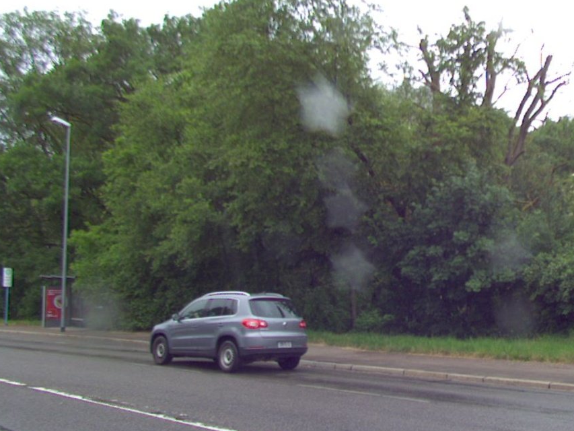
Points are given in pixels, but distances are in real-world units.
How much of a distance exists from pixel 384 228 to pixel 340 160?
10.1 ft

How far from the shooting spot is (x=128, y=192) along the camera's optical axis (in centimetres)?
3367

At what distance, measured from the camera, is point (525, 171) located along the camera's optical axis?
119 feet

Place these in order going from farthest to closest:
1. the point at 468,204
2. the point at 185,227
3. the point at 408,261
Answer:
the point at 185,227 → the point at 408,261 → the point at 468,204

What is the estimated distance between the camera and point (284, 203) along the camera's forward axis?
24.7 m

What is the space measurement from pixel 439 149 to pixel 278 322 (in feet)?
30.1

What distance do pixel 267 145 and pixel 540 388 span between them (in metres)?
11.5

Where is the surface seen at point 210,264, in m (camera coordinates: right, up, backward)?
(-3.17, -2.05, -29.80)

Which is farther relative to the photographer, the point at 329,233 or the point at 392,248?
the point at 329,233

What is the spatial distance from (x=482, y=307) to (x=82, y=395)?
43.5 ft

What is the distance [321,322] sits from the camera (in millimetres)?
13902

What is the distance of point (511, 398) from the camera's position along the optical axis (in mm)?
10095

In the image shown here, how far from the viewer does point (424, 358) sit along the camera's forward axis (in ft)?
54.6

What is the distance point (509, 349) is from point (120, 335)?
2405 centimetres

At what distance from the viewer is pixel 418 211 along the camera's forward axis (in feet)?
64.0

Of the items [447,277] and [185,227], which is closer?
[447,277]

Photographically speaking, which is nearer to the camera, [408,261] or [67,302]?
[408,261]

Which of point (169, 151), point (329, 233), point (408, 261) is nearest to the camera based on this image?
point (408, 261)

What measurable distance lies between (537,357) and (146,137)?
877 inches

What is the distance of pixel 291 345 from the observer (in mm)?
13305

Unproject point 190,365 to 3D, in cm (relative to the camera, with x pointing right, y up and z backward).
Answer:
(-212, -327, -1547)

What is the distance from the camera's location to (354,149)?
67.0 ft

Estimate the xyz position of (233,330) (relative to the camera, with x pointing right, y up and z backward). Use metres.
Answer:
(-1.05, -2.30, -14.08)
